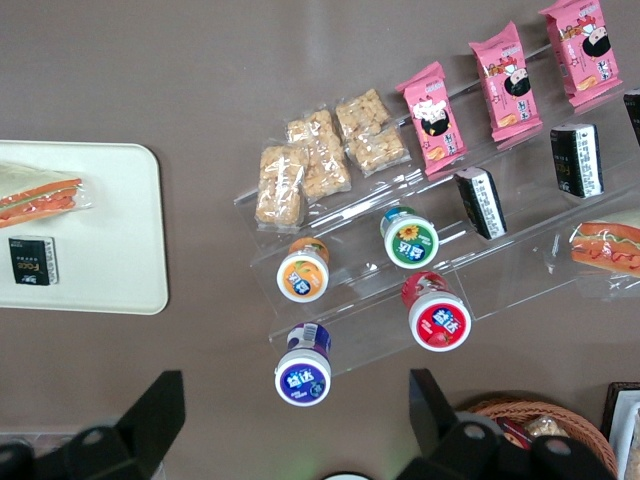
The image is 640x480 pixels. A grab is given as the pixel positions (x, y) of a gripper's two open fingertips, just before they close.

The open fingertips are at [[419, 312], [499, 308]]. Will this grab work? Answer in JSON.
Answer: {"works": false, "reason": "finger_hits_object"}

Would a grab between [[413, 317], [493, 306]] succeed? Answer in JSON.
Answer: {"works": false, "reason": "finger_hits_object"}

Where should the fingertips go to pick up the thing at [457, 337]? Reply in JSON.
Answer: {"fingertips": [[399, 327], [468, 293]]}

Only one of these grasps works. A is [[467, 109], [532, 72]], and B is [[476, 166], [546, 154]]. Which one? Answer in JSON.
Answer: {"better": "A", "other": "slips"}

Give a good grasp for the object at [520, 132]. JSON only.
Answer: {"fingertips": [[468, 105], [532, 83]]}

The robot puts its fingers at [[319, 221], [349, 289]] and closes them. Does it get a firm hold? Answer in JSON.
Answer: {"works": false, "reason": "slips"}

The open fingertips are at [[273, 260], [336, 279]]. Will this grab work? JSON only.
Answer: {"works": true}

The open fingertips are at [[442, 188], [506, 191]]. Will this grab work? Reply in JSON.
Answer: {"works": true}

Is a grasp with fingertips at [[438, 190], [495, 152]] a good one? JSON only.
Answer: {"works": true}

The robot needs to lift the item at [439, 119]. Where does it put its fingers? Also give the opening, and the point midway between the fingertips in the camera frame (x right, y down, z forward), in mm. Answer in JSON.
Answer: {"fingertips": [[449, 190], [490, 165]], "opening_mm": 52, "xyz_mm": [165, -71, 436]}

